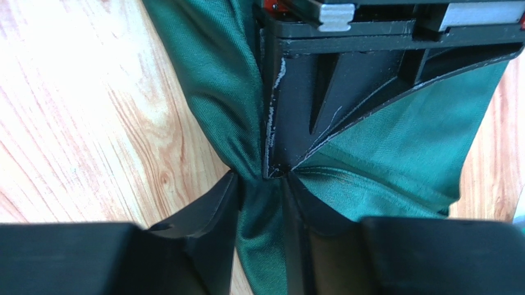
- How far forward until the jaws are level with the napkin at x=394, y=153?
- The napkin at x=394, y=153: 39 mm.
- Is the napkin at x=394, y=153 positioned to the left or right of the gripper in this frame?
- From what I can see, right.
